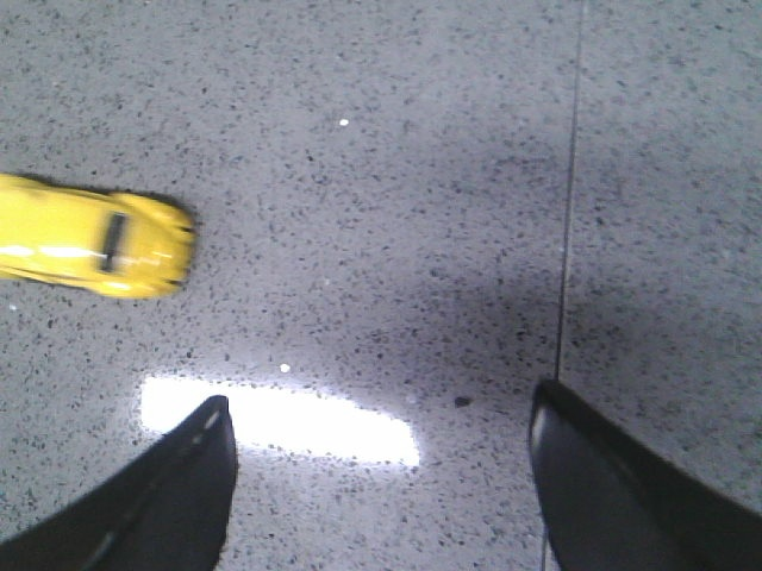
[request] Determine whether the yellow beetle located at (120, 244) is within 100 mm of the end-effector fingertips. Yes or no?
[reply] no
